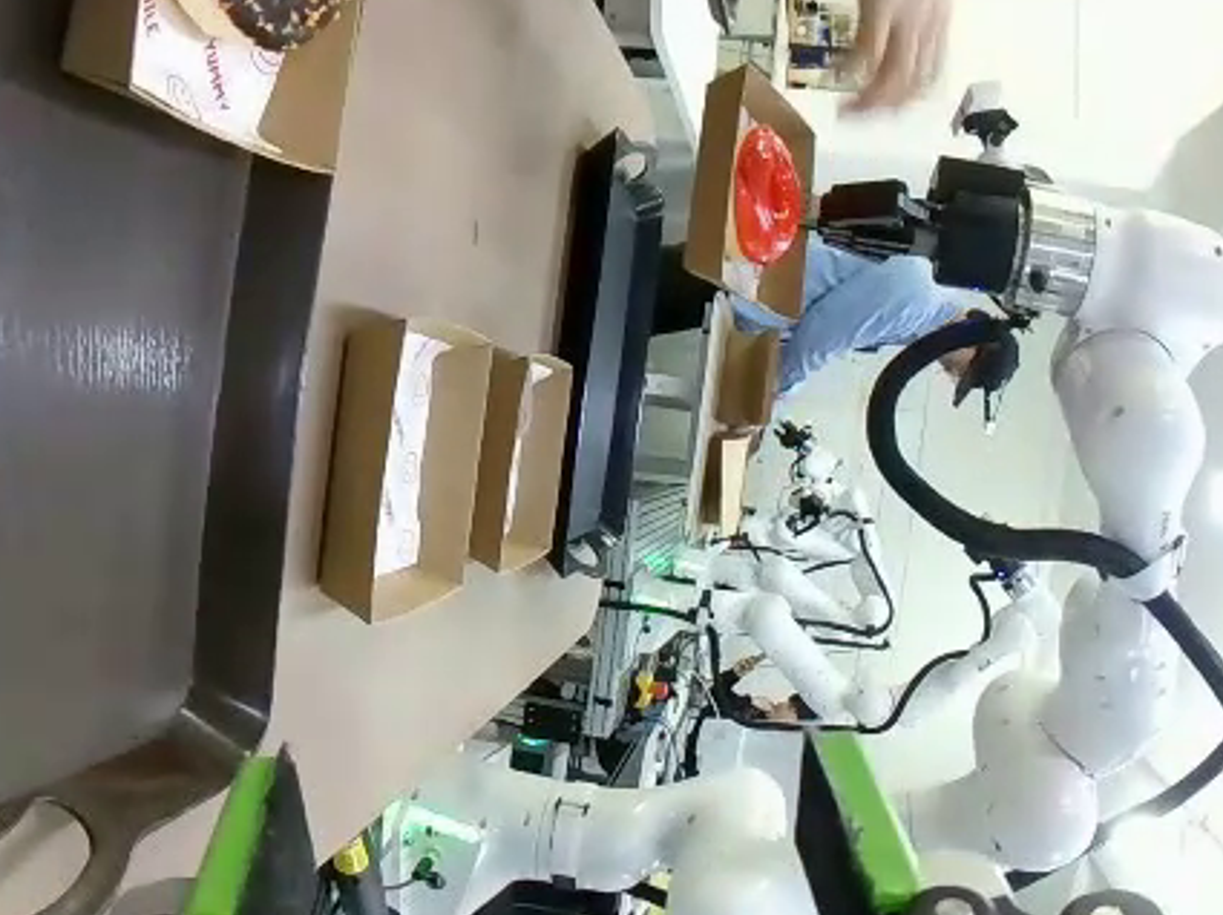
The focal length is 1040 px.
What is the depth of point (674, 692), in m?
2.960
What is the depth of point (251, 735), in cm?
38.0
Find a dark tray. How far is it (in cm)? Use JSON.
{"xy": [614, 243], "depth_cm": 94.0}
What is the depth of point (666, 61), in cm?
132.5
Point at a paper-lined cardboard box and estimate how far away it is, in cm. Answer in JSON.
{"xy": [133, 44], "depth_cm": 23.9}
